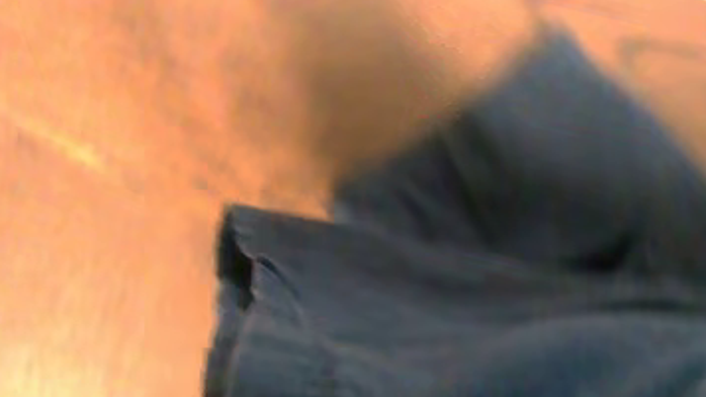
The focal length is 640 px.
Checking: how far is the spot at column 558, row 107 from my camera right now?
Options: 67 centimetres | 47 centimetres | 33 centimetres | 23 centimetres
47 centimetres
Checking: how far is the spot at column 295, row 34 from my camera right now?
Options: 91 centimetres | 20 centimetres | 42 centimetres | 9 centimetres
42 centimetres
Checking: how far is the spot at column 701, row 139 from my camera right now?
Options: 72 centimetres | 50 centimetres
50 centimetres
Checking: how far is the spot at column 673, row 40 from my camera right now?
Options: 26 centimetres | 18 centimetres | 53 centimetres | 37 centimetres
53 centimetres
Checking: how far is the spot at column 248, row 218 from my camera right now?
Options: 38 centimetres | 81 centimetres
38 centimetres
